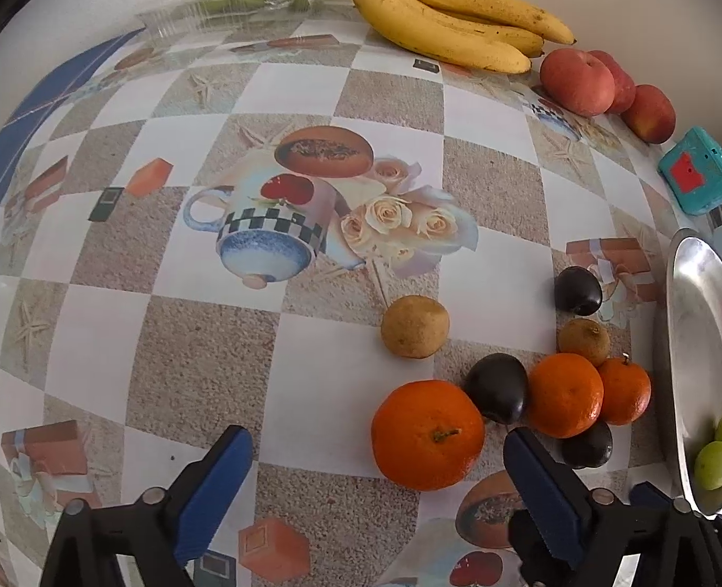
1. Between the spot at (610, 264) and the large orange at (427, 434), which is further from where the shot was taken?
the spot at (610, 264)
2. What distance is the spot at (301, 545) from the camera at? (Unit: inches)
3.9 inches
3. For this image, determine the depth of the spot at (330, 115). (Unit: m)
0.174 meters
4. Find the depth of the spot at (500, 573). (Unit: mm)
96 millimeters
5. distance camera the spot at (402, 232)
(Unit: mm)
150 millimeters
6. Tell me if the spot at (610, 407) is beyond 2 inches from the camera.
yes
